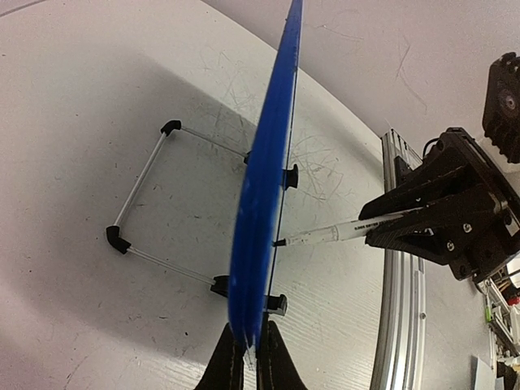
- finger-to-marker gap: 86 millimetres.
